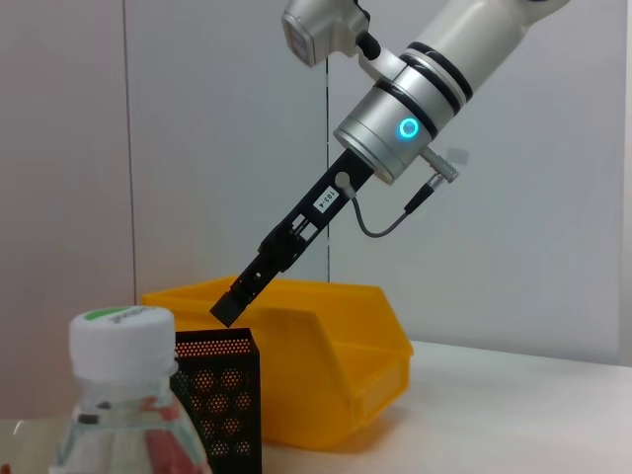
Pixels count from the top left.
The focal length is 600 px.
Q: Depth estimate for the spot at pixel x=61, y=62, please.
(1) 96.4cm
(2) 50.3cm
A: (2)
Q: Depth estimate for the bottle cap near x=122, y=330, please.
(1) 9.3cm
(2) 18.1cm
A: (2)
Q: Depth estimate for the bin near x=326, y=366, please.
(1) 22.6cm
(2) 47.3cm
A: (2)
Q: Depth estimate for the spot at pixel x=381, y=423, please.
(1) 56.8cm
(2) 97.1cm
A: (1)
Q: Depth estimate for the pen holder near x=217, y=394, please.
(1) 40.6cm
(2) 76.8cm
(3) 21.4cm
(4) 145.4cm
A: (1)
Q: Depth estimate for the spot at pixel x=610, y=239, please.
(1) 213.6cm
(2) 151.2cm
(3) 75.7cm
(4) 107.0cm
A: (3)
